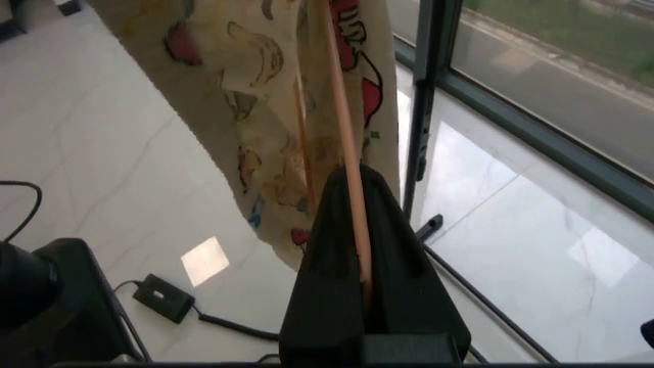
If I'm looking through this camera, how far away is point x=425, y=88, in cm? About 49.8 cm.
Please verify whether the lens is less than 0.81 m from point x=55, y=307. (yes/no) yes
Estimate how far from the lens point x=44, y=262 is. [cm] Its depth is about 39.9 cm.
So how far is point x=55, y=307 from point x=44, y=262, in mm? I'd say 58 mm.
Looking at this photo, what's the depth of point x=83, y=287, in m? Close to 0.399 m.
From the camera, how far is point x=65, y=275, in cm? Around 40.6 cm.
